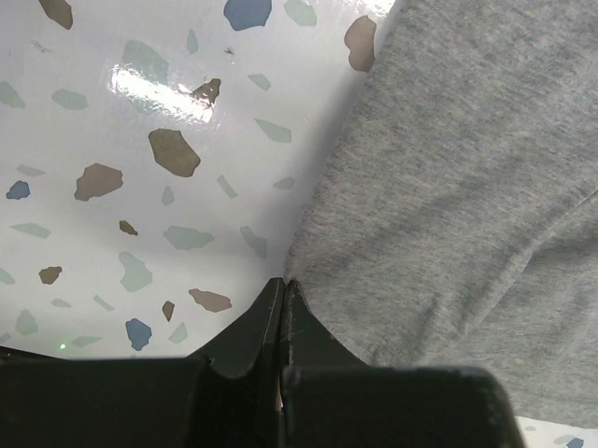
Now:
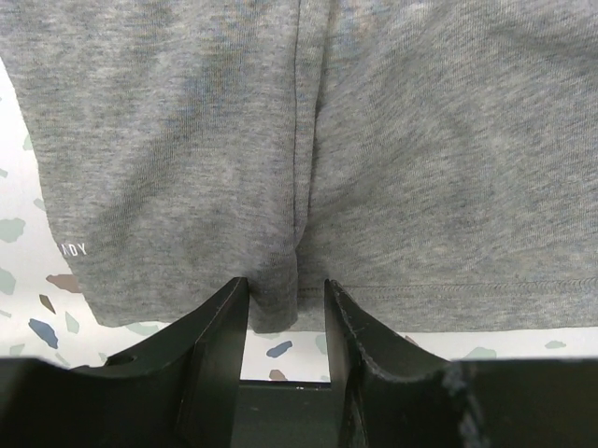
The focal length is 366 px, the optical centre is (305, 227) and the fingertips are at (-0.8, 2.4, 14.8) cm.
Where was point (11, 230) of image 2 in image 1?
[192, 240]
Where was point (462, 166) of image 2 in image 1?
[566, 320]
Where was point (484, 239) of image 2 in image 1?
[552, 365]
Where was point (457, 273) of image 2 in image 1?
[522, 379]
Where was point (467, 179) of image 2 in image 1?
[565, 329]
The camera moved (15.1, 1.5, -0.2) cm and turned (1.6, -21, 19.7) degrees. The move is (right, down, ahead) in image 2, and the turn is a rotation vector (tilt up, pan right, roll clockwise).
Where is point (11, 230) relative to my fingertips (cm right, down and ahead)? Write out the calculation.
In image 1: (192, 240)
Lens distortion: small
With the camera's turn undone = (192, 240) rotated by (-1.6, 21, -19.7) degrees = (339, 263)
Disparity in x = 339 - 11 = 328 px
Pixels from centre = 339 - 305 = 34 px
Depth = (focal length × move right - pixels from centre × move ahead) / disparity = (366 × 15.1 - 34 × (-0.2)) / 328 = (5526.6 - (-6.8)) / 328 = 5533.4 / 328 = 16.9 cm
Right of the camera ≈ -13.8 cm
Down from the camera ≈ 0.1 cm
Offset = (right, down, depth) - fingertips = (-13.8, 0.1, 16.9) - (-0.8, 2.4, 14.8) = (-13.0, -2.3, 2.1) cm
If I closed now, would that point be between the fingertips? no
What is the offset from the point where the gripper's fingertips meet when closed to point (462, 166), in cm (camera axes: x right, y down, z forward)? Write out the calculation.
In image 1: (566, 320)
Lens distortion: small
With the camera's turn undone = (566, 320) rotated by (-1.6, 21, -19.7) degrees = (891, 208)
Disparity in x = 891 - 462 = 429 px
Pixels from centre = 891 - 305 = 586 px
Depth = (focal length × move right - pixels from centre × move ahead) / disparity = (366 × 15.1 - 586 × (-0.2)) / 429 = (5526.6 - (-117.2)) / 429 = 5643.8 / 429 = 13.2 cm
Right of the camera = (x - centre x) × depth / focal length = (462 - 305) × 13.2 / 366 = 5.7 cm
Down from the camera = (y - centre y) × depth / focal length = (166 - 227) × 13.2 / 366 = -2.2 cm
Offset = (right, down, depth) - fingertips = (5.7, -2.2, 13.2) - (-0.8, 2.4, 14.8) = (6.5, -4.6, -1.6) cm
If I closed now, would that point be between the fingertips? no
